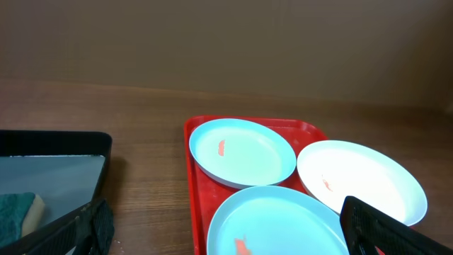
Query: Is the gap between the fingertips and the sponge smaller than 50 cm?
Result: yep
Query: hmm, the smeared plate at <244, 156>... left of my hand or right?
Result: right
Query: Along the line the hand is pointing, how far ahead of the fingertips does the smeared plate at <244, 156> lie?
Result: around 27.4 cm
